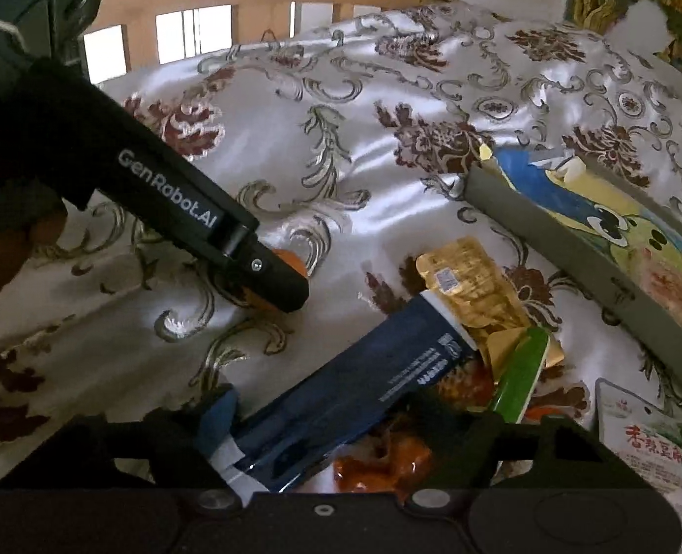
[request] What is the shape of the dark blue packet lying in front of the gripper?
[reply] Long and rectangular
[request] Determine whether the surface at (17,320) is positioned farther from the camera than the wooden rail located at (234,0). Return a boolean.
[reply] False
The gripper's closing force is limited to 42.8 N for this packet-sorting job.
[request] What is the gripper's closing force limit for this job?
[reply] 42.8 N
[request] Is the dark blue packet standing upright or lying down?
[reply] It is lying down on the fabric.
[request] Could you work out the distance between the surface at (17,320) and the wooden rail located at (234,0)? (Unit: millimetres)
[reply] 546
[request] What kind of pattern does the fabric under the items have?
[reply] Floral pattern with curling scrolls
